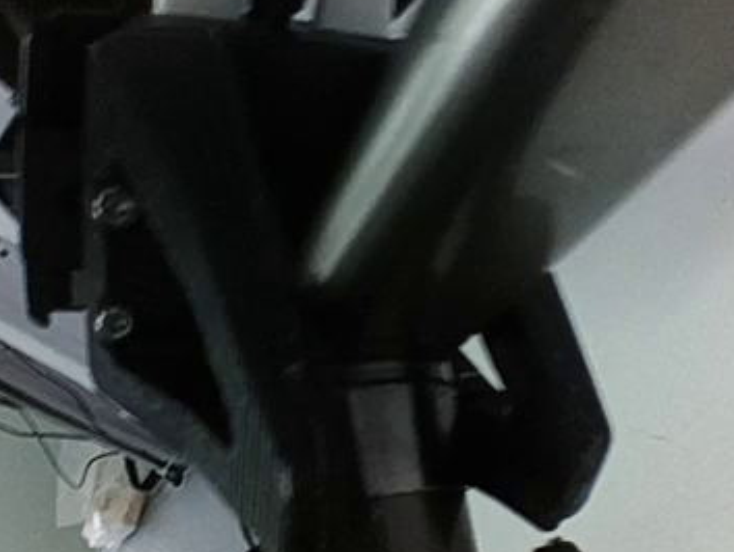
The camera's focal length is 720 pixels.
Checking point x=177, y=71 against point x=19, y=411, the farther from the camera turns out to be point x=19, y=411.
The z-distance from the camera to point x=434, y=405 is 9 centimeters.
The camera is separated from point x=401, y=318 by 8 centimeters.
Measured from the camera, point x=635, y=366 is 38 centimeters away.
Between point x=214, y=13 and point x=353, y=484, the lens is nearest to point x=353, y=484.
